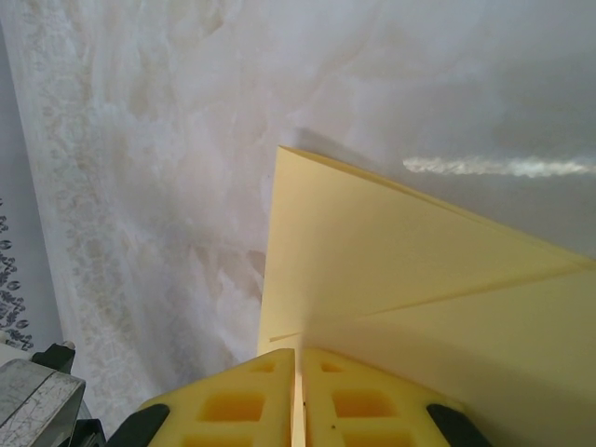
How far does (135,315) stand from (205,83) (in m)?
0.156

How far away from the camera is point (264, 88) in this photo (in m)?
0.092

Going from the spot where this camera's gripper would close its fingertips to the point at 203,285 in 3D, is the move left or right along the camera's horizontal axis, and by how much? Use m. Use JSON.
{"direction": "left", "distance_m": 0.037}

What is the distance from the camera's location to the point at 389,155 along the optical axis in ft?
0.226

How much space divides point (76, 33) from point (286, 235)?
20.0 centimetres

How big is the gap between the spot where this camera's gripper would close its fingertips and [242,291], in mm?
34

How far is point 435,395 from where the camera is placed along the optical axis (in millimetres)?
66

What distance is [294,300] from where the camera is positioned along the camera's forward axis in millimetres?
95

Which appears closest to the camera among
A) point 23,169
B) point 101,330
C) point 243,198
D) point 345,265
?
point 345,265

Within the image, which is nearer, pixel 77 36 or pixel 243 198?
pixel 243 198

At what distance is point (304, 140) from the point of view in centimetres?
8.5

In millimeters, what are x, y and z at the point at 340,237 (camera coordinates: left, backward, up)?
(-9, -80, -2)

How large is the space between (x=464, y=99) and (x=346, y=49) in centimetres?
2.7

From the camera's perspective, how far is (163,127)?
140 mm

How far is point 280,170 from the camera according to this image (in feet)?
0.297

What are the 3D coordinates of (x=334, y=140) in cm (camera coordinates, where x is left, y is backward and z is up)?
(-0.8, -7.8, 1.9)

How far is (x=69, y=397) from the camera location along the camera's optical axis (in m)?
0.101

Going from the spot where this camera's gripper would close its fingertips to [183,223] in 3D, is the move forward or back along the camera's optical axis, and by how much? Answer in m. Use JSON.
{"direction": "forward", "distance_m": 0.048}

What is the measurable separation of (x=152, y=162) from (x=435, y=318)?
0.132m

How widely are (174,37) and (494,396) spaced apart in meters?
0.134

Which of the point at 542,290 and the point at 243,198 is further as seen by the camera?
the point at 243,198

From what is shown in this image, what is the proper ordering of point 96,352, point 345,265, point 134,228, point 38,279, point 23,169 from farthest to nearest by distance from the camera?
point 38,279, point 23,169, point 96,352, point 134,228, point 345,265

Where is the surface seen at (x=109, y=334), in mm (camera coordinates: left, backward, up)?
(145, -279, -82)

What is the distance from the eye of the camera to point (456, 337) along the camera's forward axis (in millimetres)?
65

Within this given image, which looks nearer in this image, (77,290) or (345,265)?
(345,265)

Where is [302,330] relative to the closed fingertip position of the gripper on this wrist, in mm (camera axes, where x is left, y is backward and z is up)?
(0, -2, 9)

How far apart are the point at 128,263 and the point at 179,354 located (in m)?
0.067
